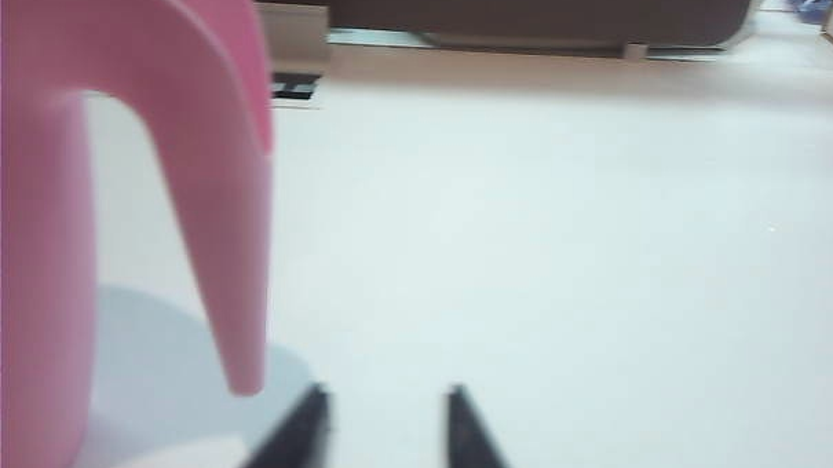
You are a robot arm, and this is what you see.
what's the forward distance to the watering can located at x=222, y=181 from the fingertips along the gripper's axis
Approx. 9 centimeters

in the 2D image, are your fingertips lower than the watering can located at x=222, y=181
Yes

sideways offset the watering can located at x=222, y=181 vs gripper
Left: 6 centimeters

